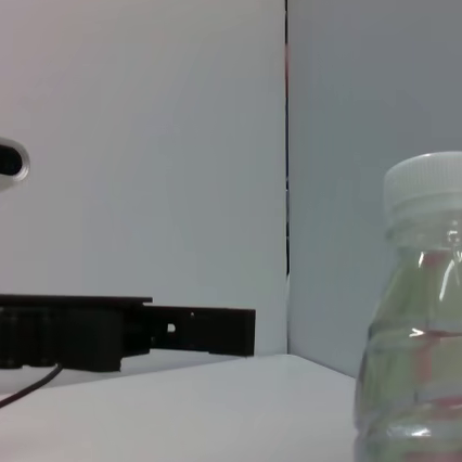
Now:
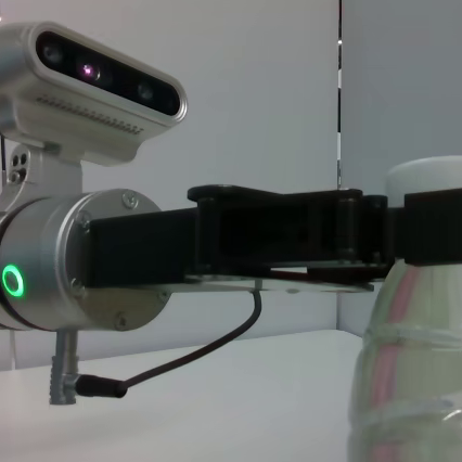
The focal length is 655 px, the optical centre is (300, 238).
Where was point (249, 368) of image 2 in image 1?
[200, 393]
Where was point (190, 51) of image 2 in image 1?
[141, 86]
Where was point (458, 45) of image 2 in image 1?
[394, 83]
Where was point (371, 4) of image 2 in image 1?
[315, 44]
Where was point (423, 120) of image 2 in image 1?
[364, 153]
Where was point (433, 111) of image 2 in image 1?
[373, 144]
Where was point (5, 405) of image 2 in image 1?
out of view
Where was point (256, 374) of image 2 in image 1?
[207, 399]
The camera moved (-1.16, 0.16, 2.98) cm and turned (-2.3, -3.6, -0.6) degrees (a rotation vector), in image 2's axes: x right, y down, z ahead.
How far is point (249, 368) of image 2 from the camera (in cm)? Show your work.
In image 1: (200, 393)
Lens distortion: small
Without the rotation = (200, 393) rotated by (2.3, 3.6, 0.6) degrees = (241, 364)
Parallax in x = 241 − 249 = -8 px, too small to triangulate
Estimated depth ≈ 71.1 cm
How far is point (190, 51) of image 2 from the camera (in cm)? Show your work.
In image 1: (141, 86)
Lens distortion: small
Without the rotation = (141, 86) rotated by (2.3, 3.6, 0.6) degrees = (184, 59)
Parallax in y = 59 − 51 = 8 px, too small to triangulate
Estimated depth ≈ 76.1 cm
